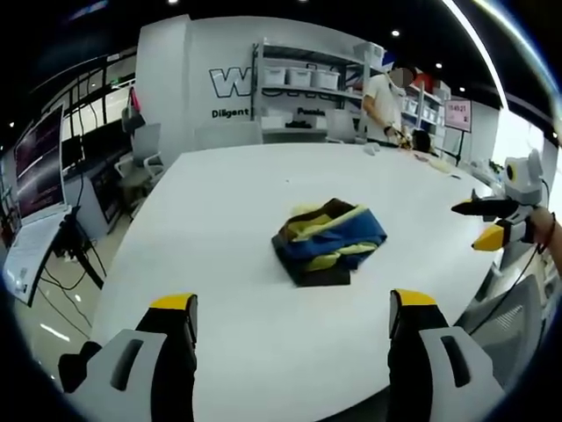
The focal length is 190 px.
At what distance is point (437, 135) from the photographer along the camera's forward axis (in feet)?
10.199

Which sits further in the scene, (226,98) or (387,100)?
(226,98)

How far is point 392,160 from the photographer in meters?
0.991

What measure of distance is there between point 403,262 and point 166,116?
8.836ft

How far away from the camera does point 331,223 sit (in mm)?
323

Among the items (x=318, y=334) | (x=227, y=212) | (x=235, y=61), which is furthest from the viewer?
(x=235, y=61)

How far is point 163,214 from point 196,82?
2.486 meters

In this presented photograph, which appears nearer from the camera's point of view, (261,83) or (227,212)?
(227,212)

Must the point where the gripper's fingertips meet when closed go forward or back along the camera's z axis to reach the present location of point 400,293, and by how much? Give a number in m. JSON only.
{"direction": "back", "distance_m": 0.036}

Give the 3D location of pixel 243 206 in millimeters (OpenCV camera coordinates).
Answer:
(-106, -13, 469)

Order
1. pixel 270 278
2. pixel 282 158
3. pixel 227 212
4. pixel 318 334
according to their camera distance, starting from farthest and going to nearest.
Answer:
pixel 282 158 > pixel 227 212 > pixel 270 278 > pixel 318 334

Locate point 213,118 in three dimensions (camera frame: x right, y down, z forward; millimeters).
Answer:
(-1015, -1317, 2274)

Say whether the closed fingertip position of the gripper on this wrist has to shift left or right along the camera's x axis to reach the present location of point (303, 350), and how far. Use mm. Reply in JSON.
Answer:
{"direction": "right", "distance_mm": 25}

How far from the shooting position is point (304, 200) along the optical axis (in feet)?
1.663

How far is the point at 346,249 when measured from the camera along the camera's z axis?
310 mm

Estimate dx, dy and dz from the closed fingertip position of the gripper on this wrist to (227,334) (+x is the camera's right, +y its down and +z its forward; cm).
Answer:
(-7.3, 11.1, 7.3)

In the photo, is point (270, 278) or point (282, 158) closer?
point (270, 278)

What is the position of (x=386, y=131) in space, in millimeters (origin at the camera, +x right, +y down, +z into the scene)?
(848, -666, 1290)

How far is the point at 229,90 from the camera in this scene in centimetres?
215.0

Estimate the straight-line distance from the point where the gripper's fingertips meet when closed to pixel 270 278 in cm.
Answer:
17.2

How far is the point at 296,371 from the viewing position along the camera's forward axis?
0.525 ft

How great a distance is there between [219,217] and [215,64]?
2.645 meters

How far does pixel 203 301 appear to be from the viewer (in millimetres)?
237

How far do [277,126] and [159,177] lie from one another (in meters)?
1.474

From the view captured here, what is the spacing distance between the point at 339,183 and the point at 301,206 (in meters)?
0.221

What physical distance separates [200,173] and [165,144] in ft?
6.518

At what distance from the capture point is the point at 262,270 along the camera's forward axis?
29.9 cm
